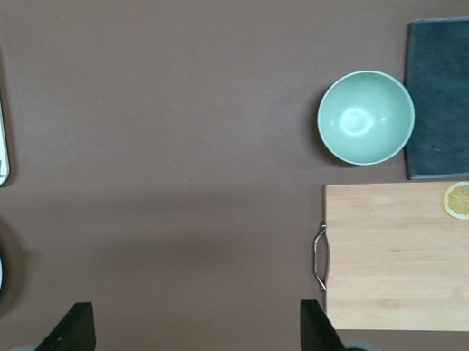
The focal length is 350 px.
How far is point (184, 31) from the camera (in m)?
0.557
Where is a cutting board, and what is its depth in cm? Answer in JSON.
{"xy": [406, 262], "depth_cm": 54.3}
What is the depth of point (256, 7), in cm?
54.4
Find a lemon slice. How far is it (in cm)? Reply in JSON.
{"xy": [464, 200], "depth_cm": 52.7}
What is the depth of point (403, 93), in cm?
49.0
